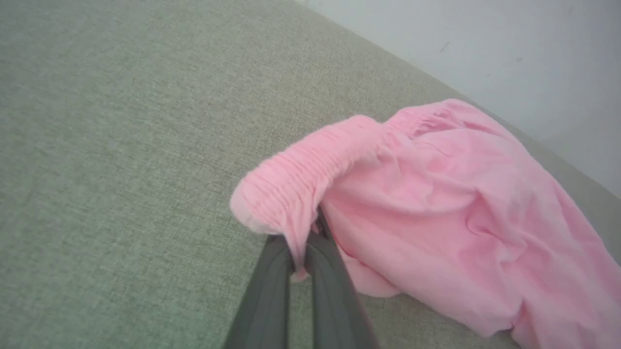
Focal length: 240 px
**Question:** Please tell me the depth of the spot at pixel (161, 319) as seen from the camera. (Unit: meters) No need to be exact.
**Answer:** 0.10 meters.

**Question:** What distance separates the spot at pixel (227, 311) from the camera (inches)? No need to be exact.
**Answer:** 4 inches.

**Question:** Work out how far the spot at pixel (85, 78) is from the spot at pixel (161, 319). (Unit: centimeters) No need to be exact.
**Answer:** 14 centimeters.

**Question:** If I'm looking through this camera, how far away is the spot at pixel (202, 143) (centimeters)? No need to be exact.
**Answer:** 14 centimeters.

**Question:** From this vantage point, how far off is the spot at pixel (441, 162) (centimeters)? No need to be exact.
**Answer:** 16 centimeters.

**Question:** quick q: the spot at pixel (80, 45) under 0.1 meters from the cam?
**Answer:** No.

